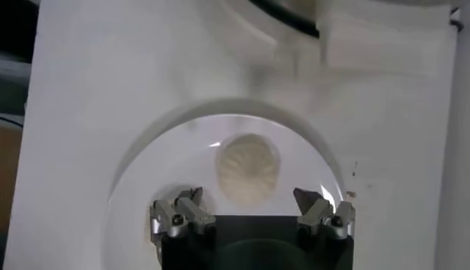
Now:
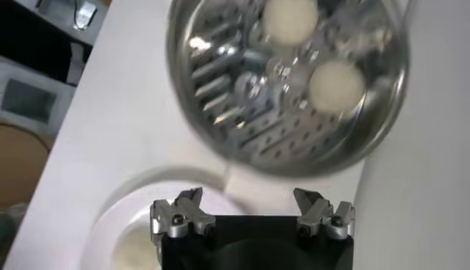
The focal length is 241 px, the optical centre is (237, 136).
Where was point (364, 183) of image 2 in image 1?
[459, 83]
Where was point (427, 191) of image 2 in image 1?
out of view
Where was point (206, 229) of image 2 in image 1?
on the gripper
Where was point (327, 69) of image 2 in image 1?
out of view
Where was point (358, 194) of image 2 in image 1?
[453, 99]
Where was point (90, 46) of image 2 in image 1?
hidden
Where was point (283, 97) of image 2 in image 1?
out of view
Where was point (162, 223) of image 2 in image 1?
on the gripper
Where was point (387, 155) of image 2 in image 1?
out of view
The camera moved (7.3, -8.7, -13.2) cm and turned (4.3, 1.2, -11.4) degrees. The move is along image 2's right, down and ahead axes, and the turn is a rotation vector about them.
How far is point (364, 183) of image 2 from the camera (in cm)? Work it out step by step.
In image 1: (459, 83)
Lens distortion: small
With the camera's turn undone = (459, 83) rotated by (-4.3, -1.2, 11.4) degrees = (453, 145)
Shift in x = 453 - 364 = 89 px
Pixels from centre = 453 - 237 = 216 px
Depth = (focal length × move right - pixels from centre × move ahead) / shift = (241 × 7.3 - 216 × (-13.2)) / 89 = (1759.3 - (-2851.2)) / 89 = 4610.5 / 89 = 51.8 cm
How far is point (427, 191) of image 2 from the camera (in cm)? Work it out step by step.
In image 1: out of view, so can't triangulate
Depth by eye ≈ 53.3 cm
